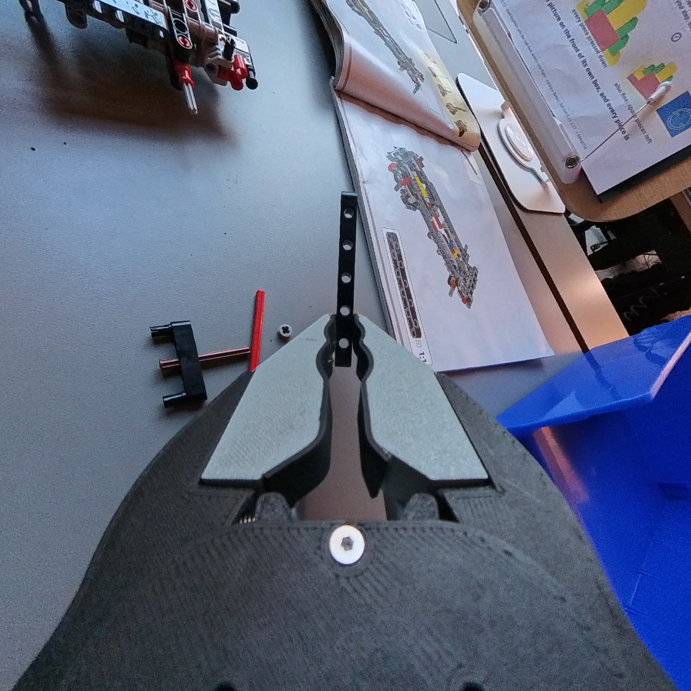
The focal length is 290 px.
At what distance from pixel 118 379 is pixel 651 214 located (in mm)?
1794

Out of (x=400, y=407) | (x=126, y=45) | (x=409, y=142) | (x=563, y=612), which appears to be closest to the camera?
(x=563, y=612)

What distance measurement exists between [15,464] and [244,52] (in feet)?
0.780

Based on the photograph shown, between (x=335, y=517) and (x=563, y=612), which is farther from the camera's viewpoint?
(x=335, y=517)

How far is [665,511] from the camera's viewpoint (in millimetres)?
316

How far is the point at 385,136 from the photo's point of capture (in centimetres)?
26.8

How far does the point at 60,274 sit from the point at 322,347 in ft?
0.384

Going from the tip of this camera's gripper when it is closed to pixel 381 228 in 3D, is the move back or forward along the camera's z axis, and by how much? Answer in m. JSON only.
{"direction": "forward", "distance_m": 0.074}

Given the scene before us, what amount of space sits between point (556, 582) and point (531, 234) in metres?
0.432

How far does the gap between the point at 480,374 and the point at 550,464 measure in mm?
87

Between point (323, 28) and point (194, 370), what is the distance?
35.3cm

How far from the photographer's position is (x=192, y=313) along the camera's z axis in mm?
144

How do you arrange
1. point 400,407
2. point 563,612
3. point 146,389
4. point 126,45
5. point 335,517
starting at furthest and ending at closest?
point 126,45, point 335,517, point 146,389, point 400,407, point 563,612

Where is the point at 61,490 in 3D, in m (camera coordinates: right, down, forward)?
(-0.102, 0.052, 0.104)

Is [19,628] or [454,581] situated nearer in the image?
[454,581]

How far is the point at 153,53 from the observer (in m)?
0.178

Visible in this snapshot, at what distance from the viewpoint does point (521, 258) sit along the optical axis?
0.340 meters

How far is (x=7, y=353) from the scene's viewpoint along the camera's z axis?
10.8 cm

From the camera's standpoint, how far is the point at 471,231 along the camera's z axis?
293 millimetres

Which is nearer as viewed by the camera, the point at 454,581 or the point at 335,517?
the point at 454,581

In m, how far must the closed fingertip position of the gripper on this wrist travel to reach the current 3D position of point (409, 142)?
0.235

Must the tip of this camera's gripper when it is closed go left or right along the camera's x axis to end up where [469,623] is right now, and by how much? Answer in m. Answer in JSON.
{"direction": "right", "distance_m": 0.018}

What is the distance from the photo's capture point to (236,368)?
5.76 inches

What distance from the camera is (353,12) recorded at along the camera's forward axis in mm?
287

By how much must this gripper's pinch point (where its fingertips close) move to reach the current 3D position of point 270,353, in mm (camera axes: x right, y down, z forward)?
(-40, 19, 4)

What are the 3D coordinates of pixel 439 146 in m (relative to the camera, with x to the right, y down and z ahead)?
(0.101, -0.214, 0.312)

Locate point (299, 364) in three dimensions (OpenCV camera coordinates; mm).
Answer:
(-16, 6, 99)
